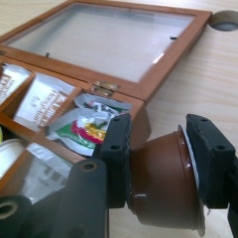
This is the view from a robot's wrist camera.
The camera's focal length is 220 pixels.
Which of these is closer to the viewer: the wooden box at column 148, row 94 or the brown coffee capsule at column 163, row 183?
Should be the brown coffee capsule.
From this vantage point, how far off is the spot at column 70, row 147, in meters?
Depth: 0.175 meters.
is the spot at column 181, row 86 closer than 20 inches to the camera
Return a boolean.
True
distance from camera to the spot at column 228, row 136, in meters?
The depth is 0.195 meters.
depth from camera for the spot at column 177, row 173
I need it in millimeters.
Depth: 85 millimeters.
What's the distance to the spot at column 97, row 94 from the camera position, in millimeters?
Its depth is about 199 millimeters.
